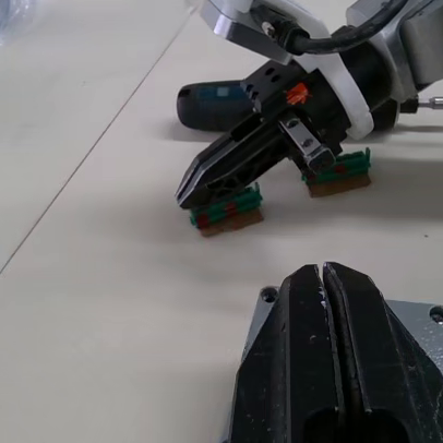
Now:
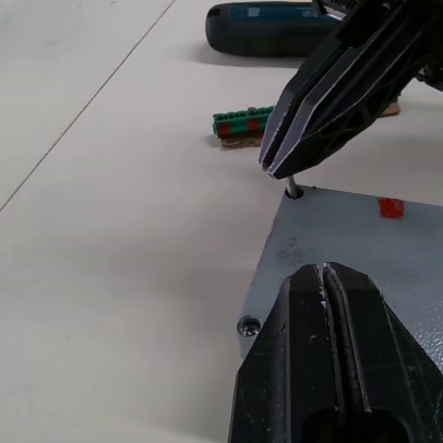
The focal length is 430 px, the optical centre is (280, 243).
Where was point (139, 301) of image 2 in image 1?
[119, 402]
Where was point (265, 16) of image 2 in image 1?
[234, 96]
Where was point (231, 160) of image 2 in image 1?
[210, 247]
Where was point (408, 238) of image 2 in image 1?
hidden
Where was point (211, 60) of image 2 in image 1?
[183, 137]
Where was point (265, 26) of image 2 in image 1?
[234, 105]
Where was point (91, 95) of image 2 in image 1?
[65, 179]
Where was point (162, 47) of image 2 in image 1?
[135, 125]
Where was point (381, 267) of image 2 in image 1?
hidden
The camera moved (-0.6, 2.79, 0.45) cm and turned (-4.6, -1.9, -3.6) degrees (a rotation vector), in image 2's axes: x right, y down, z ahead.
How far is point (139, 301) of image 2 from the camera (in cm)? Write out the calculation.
In image 1: (119, 402)
Lens distortion: small
Without the rotation = (119, 402) rotated by (4.6, 1.9, 3.6) degrees = (131, 353)
Disparity in y = 353 - 301 = 52 px
Pixels from centre = 353 - 243 = 110 px
Depth = (focal length · move down - pixels from centre · move ahead) / disparity = (430 · 2.79 - 110 · 0.45) / 52 = (1199.7 - 49.5) / 52 = 1150.2 / 52 = 22.1 cm
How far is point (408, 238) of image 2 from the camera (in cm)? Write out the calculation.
In image 1: hidden, so can't triangulate
Estimated depth ≈ 15.2 cm
